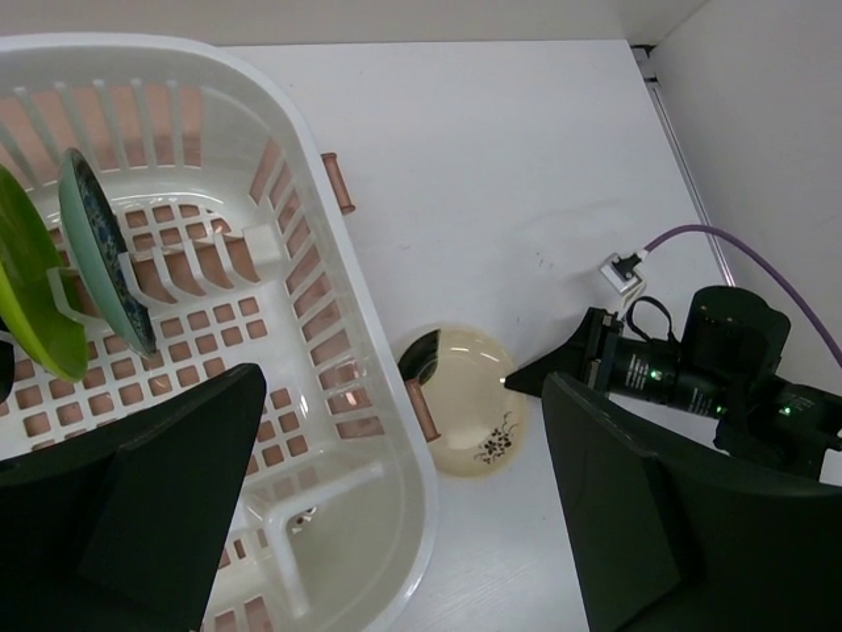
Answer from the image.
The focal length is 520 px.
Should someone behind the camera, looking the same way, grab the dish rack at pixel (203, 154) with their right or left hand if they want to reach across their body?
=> right
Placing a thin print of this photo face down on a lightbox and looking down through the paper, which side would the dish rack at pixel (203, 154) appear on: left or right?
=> right
